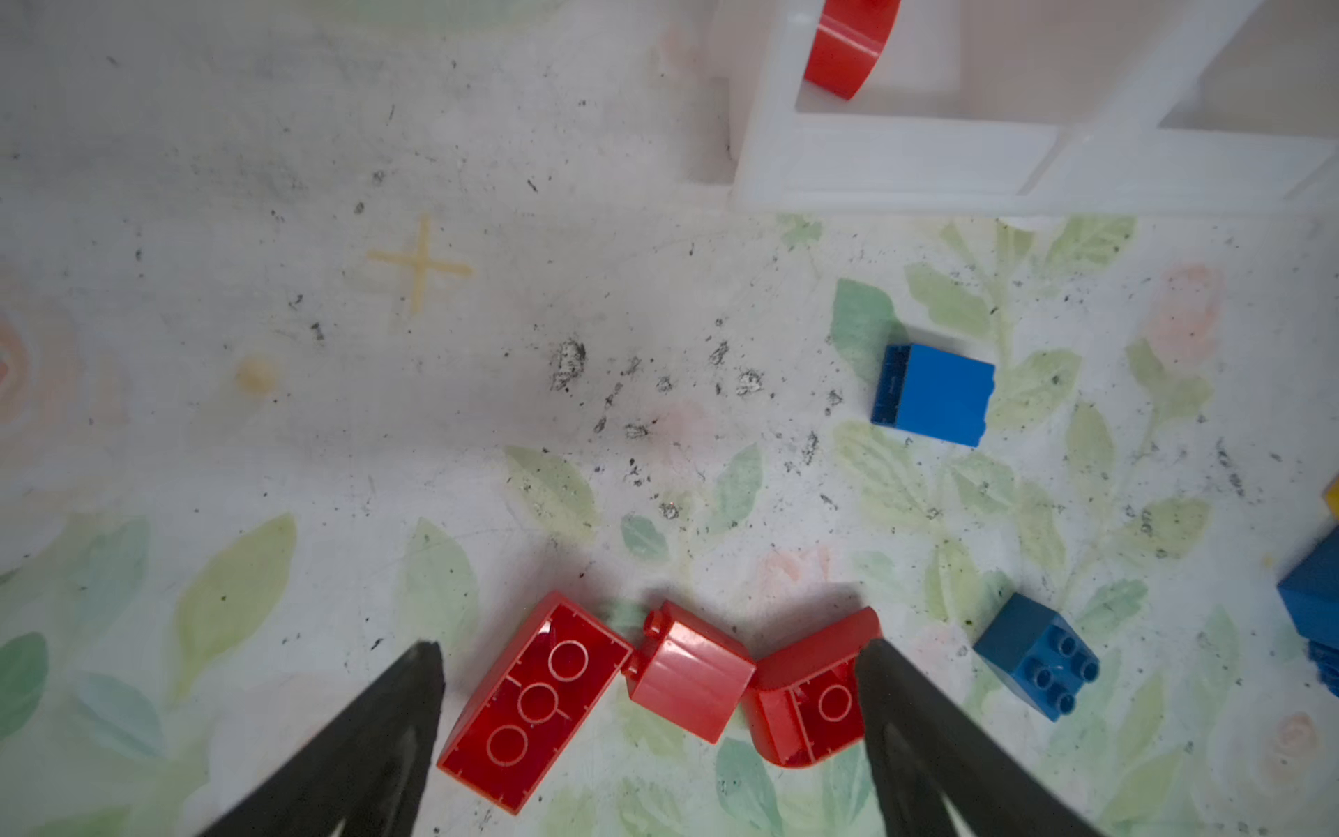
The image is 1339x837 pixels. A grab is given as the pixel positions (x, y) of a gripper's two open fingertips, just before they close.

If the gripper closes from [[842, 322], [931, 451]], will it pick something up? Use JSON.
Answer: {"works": false, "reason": "slips"}

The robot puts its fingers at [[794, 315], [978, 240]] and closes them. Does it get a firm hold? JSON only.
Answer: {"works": false, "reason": "misses"}

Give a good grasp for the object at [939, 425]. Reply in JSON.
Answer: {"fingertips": [[912, 464], [942, 328]]}

